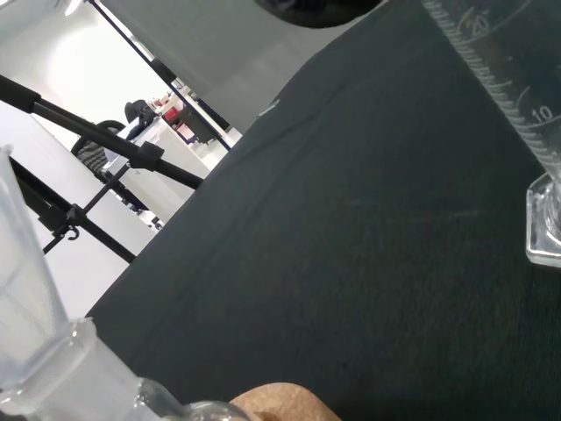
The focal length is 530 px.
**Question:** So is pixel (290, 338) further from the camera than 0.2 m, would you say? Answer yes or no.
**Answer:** yes

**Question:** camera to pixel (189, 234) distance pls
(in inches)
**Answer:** 22 in

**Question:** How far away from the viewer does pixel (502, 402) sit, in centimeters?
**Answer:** 15 cm

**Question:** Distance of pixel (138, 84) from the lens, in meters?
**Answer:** 7.86 m

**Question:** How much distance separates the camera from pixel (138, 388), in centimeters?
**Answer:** 14 cm

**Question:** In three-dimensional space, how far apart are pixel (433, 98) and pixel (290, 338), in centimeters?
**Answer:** 20 cm

